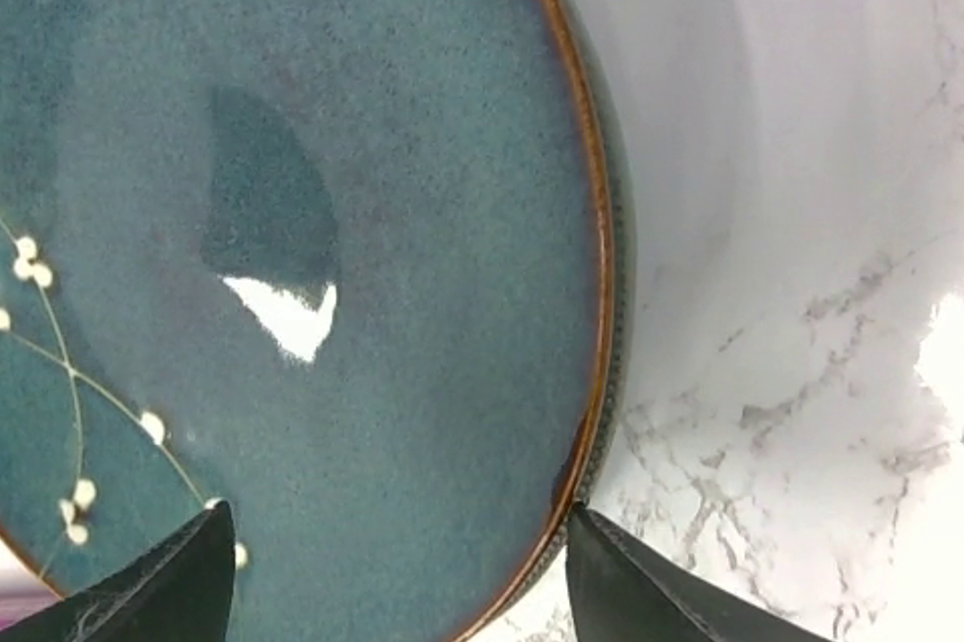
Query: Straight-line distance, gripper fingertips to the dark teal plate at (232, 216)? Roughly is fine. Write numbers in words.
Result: Nine centimetres
